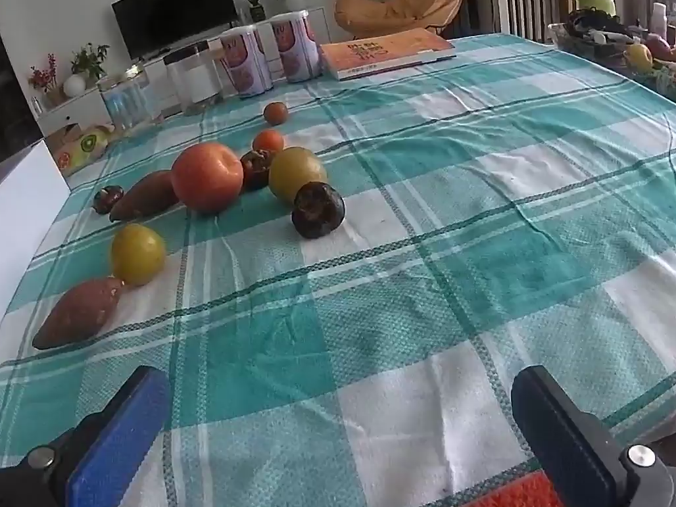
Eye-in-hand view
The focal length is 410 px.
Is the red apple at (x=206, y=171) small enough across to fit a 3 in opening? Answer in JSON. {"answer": true}
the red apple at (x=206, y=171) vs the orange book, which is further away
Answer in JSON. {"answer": "orange book"}
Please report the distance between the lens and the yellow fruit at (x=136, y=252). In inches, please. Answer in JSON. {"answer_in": 11.3}
